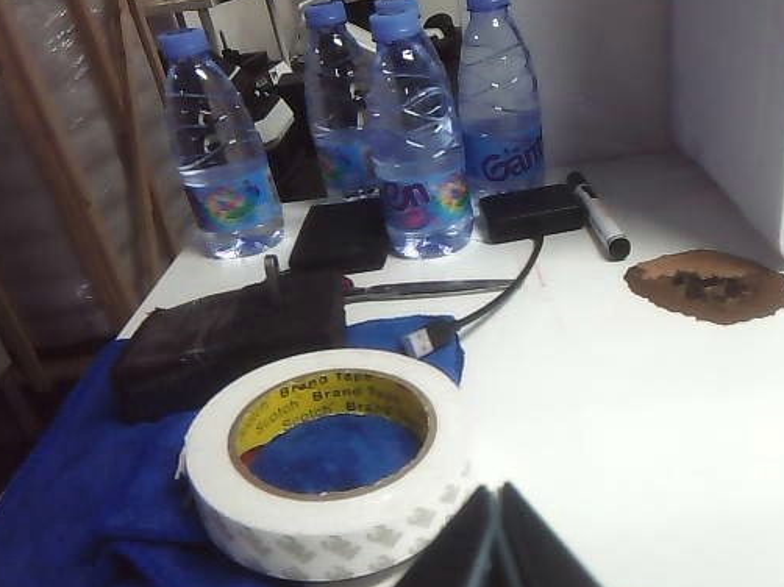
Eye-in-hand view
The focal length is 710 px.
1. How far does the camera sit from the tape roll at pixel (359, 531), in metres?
0.266 metres, roughly.
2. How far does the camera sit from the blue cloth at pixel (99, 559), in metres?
0.290 metres, roughly.
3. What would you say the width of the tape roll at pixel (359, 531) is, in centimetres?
Best guess: 10.9 centimetres.
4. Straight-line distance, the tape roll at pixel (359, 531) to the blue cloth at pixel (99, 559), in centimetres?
I get 11.5 centimetres.
